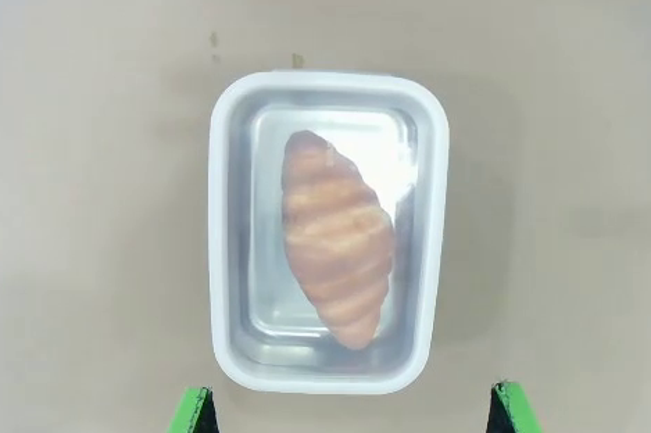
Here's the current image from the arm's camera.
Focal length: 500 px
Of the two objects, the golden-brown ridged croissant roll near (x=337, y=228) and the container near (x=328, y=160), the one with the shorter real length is the golden-brown ridged croissant roll.
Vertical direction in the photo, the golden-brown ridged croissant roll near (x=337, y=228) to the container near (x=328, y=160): up.
